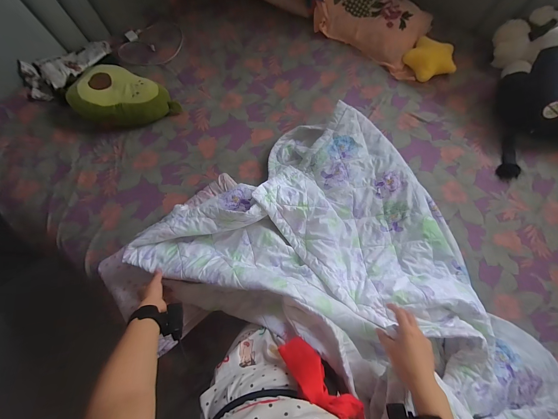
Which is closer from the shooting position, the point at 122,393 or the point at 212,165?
the point at 122,393

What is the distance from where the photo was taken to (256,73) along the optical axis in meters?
1.041

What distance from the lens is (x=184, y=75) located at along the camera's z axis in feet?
3.380

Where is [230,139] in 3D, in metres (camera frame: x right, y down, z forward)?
(-0.190, -0.271, 0.924)

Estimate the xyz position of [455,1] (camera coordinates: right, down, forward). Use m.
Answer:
(0.839, -0.989, 1.128)

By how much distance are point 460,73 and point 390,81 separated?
312 mm

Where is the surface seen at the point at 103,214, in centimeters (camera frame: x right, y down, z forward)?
(-60.1, 1.8, 81.2)

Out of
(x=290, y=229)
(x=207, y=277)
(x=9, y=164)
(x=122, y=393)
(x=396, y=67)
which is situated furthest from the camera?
(x=396, y=67)

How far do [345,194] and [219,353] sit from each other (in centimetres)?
59.6

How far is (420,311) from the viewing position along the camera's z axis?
56.3cm

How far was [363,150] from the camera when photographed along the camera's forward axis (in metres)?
0.821

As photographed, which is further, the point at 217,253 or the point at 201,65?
the point at 201,65

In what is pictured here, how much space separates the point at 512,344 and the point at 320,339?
1.893 feet

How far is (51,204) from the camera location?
0.812 metres

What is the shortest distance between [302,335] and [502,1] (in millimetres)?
1565

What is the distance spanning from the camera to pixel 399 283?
625mm

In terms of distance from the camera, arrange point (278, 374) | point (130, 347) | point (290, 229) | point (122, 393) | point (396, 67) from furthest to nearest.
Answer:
point (396, 67)
point (290, 229)
point (278, 374)
point (130, 347)
point (122, 393)

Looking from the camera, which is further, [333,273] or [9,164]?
[9,164]

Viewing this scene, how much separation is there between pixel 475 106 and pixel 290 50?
0.826m

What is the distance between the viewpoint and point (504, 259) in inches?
30.48

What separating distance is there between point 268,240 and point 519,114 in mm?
1065

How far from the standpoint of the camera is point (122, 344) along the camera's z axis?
385 mm

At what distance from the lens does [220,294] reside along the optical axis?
0.645 m
